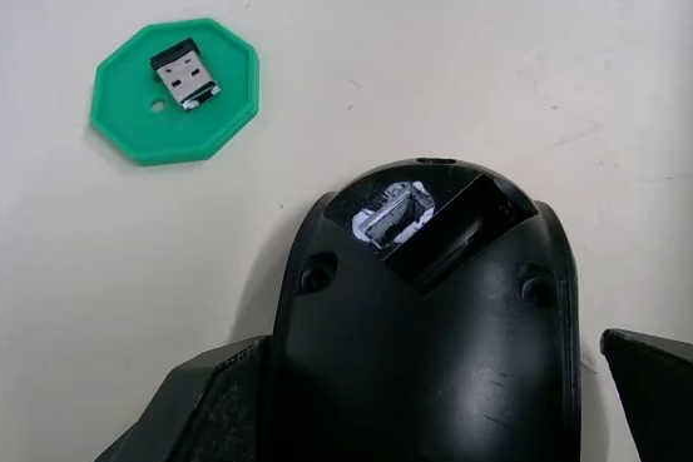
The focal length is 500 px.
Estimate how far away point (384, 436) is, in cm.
8.2
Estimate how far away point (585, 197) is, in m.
0.127
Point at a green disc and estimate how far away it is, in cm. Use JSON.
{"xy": [135, 113], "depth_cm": 14.1}
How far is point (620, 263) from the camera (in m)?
0.120
